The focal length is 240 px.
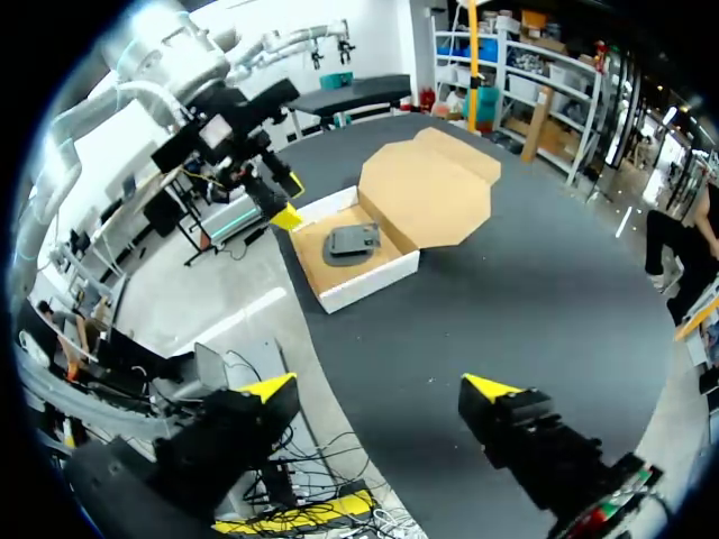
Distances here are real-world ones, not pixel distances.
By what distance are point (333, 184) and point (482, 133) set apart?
267.2cm

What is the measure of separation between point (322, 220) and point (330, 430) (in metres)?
0.857

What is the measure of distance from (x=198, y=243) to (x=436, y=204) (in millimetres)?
2248

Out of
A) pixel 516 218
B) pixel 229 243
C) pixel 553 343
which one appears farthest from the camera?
pixel 229 243

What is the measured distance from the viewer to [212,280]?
1.424 m

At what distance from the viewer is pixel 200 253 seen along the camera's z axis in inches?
61.71

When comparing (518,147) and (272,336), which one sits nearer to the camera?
(272,336)

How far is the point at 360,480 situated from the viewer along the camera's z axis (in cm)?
71.8

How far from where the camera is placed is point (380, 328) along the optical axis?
0.977 feet

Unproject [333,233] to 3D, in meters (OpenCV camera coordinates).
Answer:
(-0.069, -0.089, 0.371)

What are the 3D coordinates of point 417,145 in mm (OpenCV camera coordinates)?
(77, -264, 373)

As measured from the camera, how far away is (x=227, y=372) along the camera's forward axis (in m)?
0.935

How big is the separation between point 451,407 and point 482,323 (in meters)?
0.115

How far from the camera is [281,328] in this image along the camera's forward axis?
1.159m

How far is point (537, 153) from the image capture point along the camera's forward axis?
2032 millimetres

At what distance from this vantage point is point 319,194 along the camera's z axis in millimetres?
477

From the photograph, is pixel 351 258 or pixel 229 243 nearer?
pixel 351 258

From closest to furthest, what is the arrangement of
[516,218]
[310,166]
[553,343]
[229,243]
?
[553,343] → [516,218] → [310,166] → [229,243]

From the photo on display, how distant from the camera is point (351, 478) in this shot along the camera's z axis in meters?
0.720

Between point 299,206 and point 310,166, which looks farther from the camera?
point 310,166

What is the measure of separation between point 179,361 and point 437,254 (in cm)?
109.5

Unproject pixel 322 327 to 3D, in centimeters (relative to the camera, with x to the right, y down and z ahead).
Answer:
(-7.1, 5.2, 30.7)

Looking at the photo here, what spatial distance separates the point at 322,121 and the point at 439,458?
1598 millimetres
